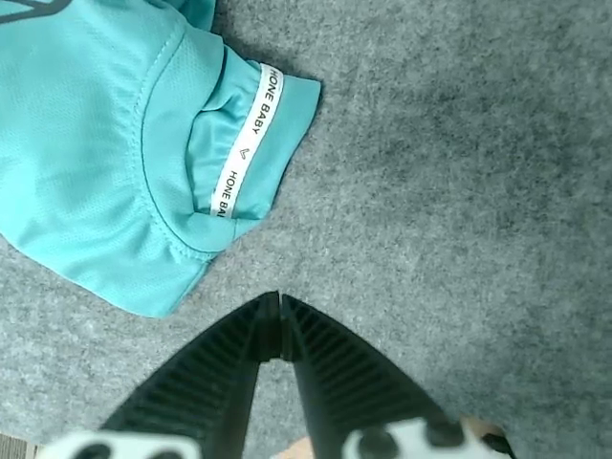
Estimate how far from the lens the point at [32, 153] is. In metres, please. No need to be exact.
0.17 metres
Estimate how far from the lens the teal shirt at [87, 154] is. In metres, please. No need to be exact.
0.18 metres
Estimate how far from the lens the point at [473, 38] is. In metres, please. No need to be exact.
0.18 metres
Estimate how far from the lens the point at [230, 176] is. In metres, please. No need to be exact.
0.19 metres
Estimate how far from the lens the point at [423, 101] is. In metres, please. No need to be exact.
0.19 metres
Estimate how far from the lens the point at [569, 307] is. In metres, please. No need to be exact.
0.21 metres
